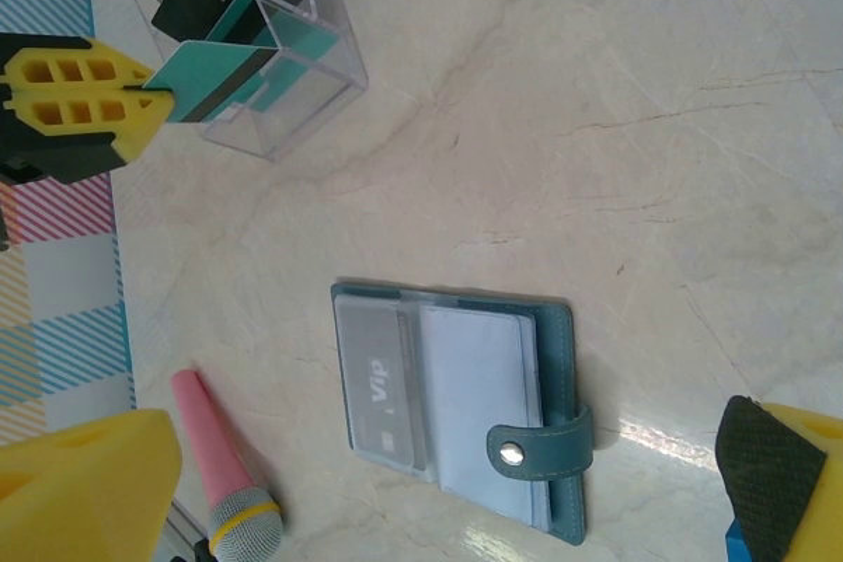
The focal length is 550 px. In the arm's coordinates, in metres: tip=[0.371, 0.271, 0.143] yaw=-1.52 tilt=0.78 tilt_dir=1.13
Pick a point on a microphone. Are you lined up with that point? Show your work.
Microphone: pixel (244, 520)
Spot straight below the gripper: (698, 291)
Error right in the image: about -0.290 m
Error up in the image: about -0.207 m
Image right, in the arm's axes = (cos(yaw), sin(yaw)) = (cos(-1.52), sin(-1.52)) = (0.051, -0.999)
Image up, in the arm's axes = (-sin(yaw), cos(yaw)) = (0.999, 0.051)
Move = error right * image right + error up * image up = -0.290 * (0.051, -0.999) + (-0.207) * (0.999, 0.051) = (-0.222, 0.279) m
New position = tip + move = (0.371, 0.271) + (-0.222, 0.279) = (0.149, 0.550) m
Length of the move = sqrt((-0.222)^2 + 0.279^2) = 0.357 m
Lined up (within 0.02 m)? 0.357 >= 0.02, so no
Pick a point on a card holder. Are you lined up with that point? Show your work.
Card holder: pixel (400, 428)
Spot straight below the gripper: (698, 291)
Error right in the image: about -0.145 m
Error up in the image: about -0.096 m
Image right, in the arm's axes = (cos(yaw), sin(yaw)) = (cos(-1.52), sin(-1.52)) = (0.051, -0.999)
Image up, in the arm's axes = (-sin(yaw), cos(yaw)) = (0.999, 0.051)
Move = error right * image right + error up * image up = -0.145 * (0.051, -0.999) + (-0.096) * (0.999, 0.051) = (-0.103, 0.140) m
New position = tip + move = (0.371, 0.271) + (-0.103, 0.140) = (0.268, 0.411) m
Length of the move = sqrt((-0.103)^2 + 0.140^2) = 0.174 m
Lined up (within 0.02 m)? 0.174 >= 0.02, so no
